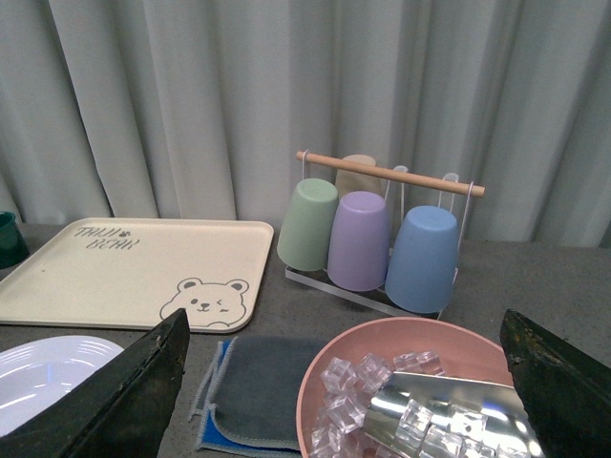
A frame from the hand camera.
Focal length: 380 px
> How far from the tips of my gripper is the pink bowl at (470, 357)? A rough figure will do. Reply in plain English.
The pink bowl is 30 cm away.
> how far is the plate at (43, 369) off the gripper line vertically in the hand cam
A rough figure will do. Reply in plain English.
Jog 27 cm down.
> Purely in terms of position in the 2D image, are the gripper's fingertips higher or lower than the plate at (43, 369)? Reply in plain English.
In the 2D image, the gripper's fingertips appear higher than the plate at (43, 369).
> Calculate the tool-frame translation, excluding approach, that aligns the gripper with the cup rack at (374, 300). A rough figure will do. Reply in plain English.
It's 8 cm right and 27 cm down.
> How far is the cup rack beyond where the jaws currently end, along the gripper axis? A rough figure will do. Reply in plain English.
Something like 33 cm.
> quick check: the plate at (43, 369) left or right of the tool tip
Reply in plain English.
Left, as far as I can tell.
